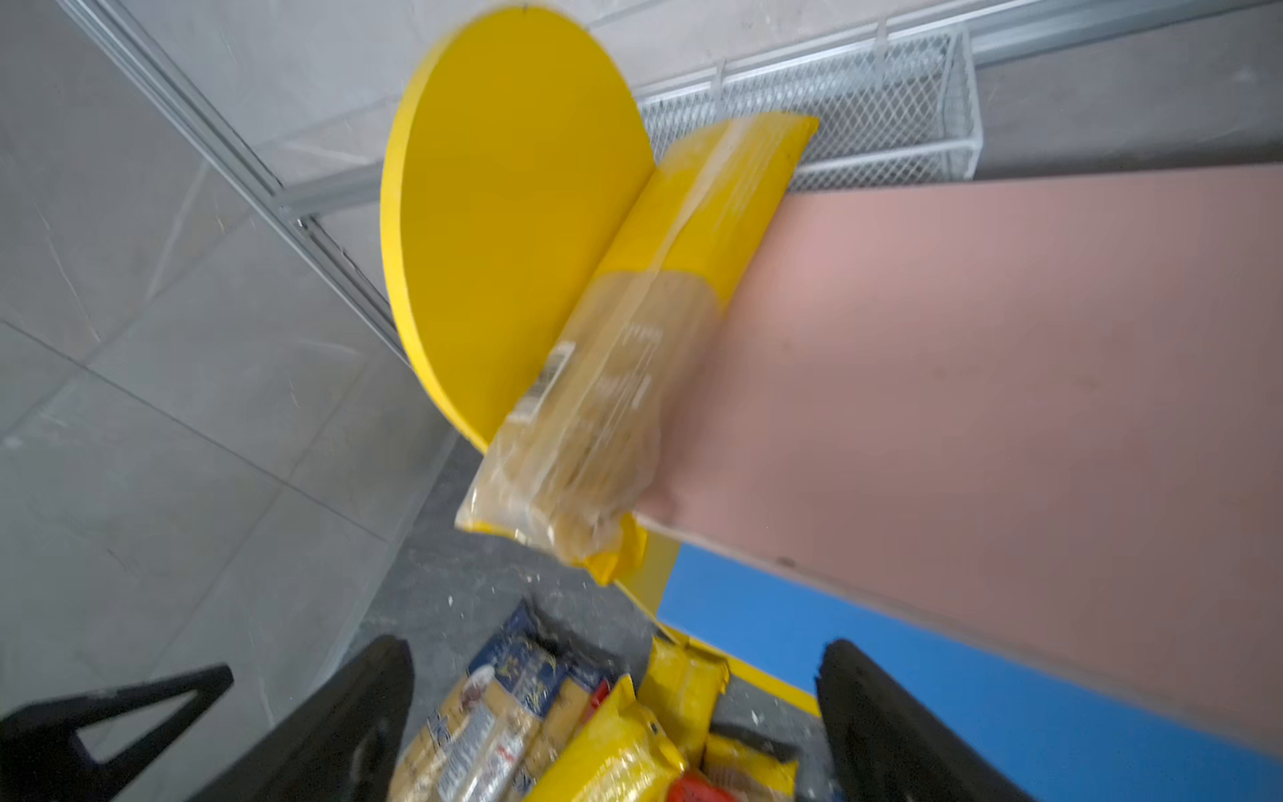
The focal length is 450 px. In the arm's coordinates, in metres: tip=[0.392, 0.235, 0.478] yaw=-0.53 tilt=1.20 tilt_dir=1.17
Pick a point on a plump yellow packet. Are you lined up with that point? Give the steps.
Plump yellow packet: at (746, 772)
Where the gripper would land if it went straight down: (761, 773)
Error right in the picture ~ -0.014 m
Error up in the picture ~ 0.001 m
Picture right, in the arm's axes = (cos(yaw), sin(yaw)) = (cos(-0.53), sin(-0.53)) = (0.863, -0.506)
Picture up, in the arm's axes = (-sin(yaw), cos(yaw)) = (0.506, 0.863)
Move = error right * picture right + error up * picture up = -0.014 * (0.863, -0.506) + 0.001 * (0.506, 0.863) = (-0.012, 0.008) m
Target = tip + move = (0.392, 0.235) + (-0.012, 0.008) = (0.380, 0.243) m
Length of the move = sqrt((-0.012)**2 + 0.008**2) = 0.014 m
Lined up (within 0.02 m)? 0.014 < 0.02, so yes
